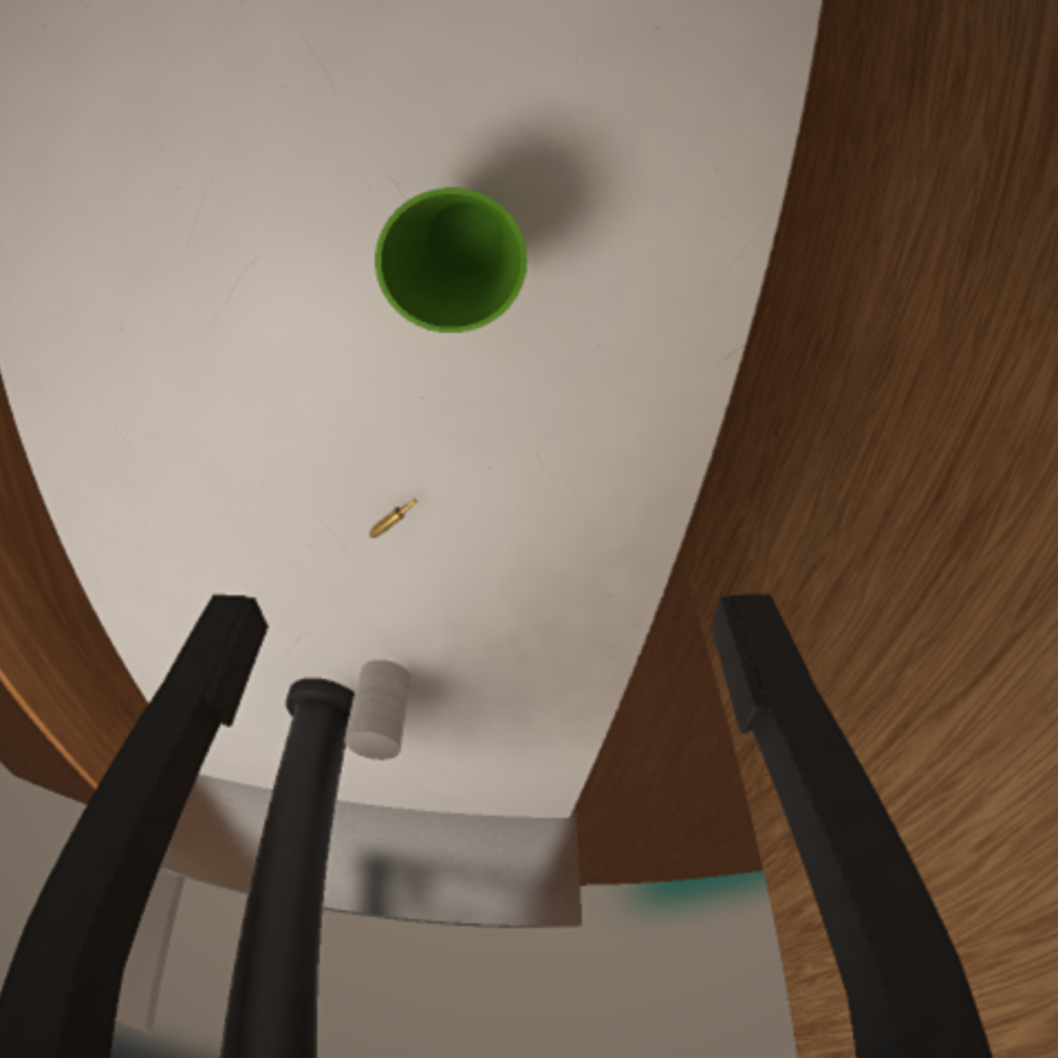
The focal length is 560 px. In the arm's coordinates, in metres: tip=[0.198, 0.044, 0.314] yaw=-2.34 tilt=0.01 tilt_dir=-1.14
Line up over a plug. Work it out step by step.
Plug: at (391, 519)
Going straight down, the gripper lands at: (510, 289)
Error right in the image ≈ -0.094 m
Error up in the image ≈ -0.167 m
Image right, in the arm's axes = (cos(yaw), sin(yaw)) = (cos(-2.34), sin(-2.34)) = (-0.696, -0.718)
Image up, in the arm's axes = (-sin(yaw), cos(yaw)) = (0.718, -0.696)
Move = error right × image right + error up × image up = -0.094 × (-0.696, -0.718) + (-0.167) × (0.718, -0.696) = (-0.054, 0.184) m
Target = tip + move = (0.198, 0.044) + (-0.054, 0.184) = (0.144, 0.228) m
Length of the move = √((-0.054)² + 0.184²) = 0.192 m
Lined up already (within 0.02 m)? 0.192 ≥ 0.02, so no
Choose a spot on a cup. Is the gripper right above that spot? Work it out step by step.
Cup: at (450, 261)
Going straight down, the gripper lands at: (510, 289)
Error right in the image ≈ -0.034 m
Error up in the image ≈ 0.020 m
Image right, in the arm's axes = (cos(yaw), sin(yaw)) = (cos(-2.34), sin(-2.34)) = (-0.696, -0.718)
Image up, in the arm's axes = (-sin(yaw), cos(yaw)) = (0.718, -0.696)
Move = error right × image right + error up × image up = -0.034 × (-0.696, -0.718) + 0.020 × (0.718, -0.696) = (0.038, 0.010) m
Target = tip + move = (0.198, 0.044) + (0.038, 0.010) = (0.236, 0.054) m
Length of the move = √(0.038² + 0.010²) = 0.039 m
Lined up (within 0.02 m)? 0.039 ≥ 0.02, so no
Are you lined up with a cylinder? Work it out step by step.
Cylinder: at (378, 710)
Going straight down, the gripper lands at: (510, 289)
Error right in the image ≈ -0.133 m
Error up in the image ≈ -0.351 m
Image right, in the arm's axes = (cos(yaw), sin(yaw)) = (cos(-2.34), sin(-2.34)) = (-0.696, -0.718)
Image up, in the arm's axes = (-sin(yaw), cos(yaw)) = (0.718, -0.696)
Move = error right × image right + error up × image up = -0.133 × (-0.696, -0.718) + (-0.351) × (0.718, -0.696) = (-0.159, 0.340) m
Target = tip + move = (0.198, 0.044) + (-0.159, 0.340) = (0.039, 0.384) m
Length of the move = √((-0.159)² + 0.340²) = 0.375 m
Lined up (within 0.02 m)? 0.375 ≥ 0.02, so no
